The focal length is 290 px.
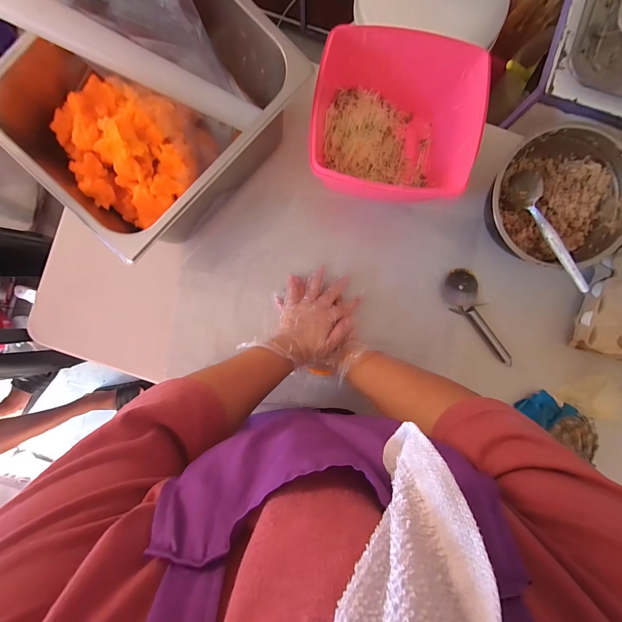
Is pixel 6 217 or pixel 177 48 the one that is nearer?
pixel 177 48

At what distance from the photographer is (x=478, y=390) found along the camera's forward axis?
476mm

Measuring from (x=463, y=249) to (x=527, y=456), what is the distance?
0.350 m

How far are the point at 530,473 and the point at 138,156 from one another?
20.11 inches

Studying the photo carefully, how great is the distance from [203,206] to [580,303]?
1.985 ft

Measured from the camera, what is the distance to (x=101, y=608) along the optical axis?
0.395 ft

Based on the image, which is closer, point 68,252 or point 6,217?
point 68,252

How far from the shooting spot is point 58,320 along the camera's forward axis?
482mm

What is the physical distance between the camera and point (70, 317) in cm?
48.5

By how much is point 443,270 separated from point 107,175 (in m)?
0.513

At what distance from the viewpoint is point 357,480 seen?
0.161 metres

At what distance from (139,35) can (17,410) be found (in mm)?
1485

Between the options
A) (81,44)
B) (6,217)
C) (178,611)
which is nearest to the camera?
(178,611)

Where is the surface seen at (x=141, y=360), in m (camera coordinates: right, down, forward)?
(-0.290, 0.085, 0.493)

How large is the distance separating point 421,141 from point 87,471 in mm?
588

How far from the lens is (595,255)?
0.409m

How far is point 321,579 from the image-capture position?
116 millimetres

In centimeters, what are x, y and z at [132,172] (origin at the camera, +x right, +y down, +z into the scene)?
(-22.3, -17.3, 36.2)

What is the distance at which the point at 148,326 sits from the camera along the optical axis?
488 mm

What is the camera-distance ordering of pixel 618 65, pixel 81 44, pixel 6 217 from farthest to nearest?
1. pixel 6 217
2. pixel 618 65
3. pixel 81 44

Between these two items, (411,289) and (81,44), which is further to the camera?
(411,289)

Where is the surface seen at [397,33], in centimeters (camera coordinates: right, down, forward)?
(11.1, -35.5, 37.0)

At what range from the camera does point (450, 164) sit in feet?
1.375
